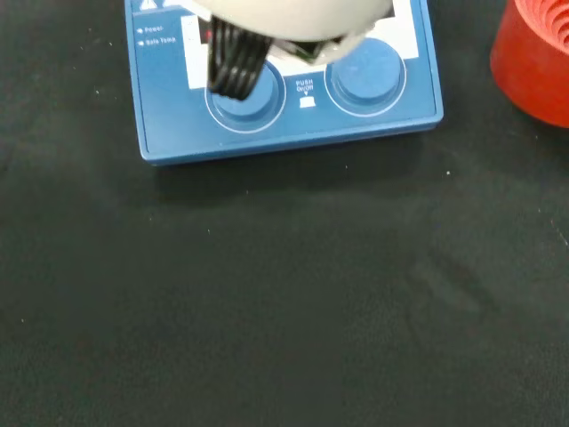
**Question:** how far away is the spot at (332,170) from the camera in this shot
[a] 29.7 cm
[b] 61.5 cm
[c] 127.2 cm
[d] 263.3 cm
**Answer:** [a]

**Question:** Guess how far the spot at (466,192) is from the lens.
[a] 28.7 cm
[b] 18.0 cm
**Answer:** [a]

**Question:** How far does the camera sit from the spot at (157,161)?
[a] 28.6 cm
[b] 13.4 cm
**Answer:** [a]

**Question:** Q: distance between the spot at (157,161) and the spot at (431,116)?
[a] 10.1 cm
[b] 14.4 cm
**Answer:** [b]

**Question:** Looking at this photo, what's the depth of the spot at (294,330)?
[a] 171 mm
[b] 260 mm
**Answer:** [b]

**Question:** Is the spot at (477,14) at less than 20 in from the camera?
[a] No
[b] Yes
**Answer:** [b]

